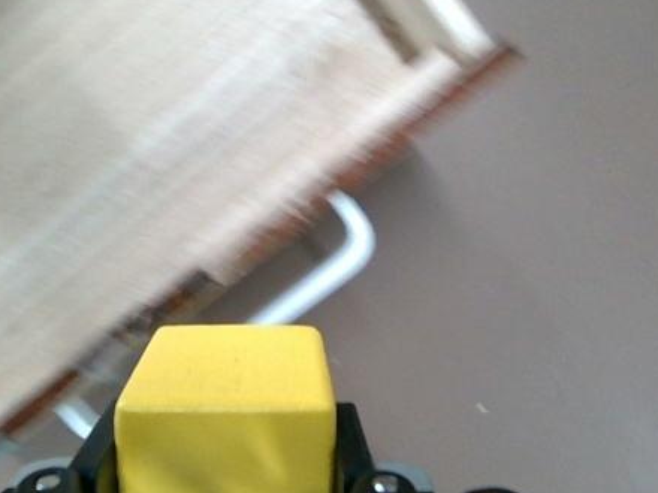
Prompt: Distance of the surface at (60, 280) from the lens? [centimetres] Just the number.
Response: 28.1

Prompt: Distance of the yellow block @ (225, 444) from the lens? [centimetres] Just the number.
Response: 12.9

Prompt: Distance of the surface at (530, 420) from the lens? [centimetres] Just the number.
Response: 41.0

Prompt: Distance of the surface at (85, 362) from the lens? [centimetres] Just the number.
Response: 23.2

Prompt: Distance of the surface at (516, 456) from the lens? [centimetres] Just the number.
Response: 41.2

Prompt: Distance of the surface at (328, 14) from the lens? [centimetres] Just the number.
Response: 27.2

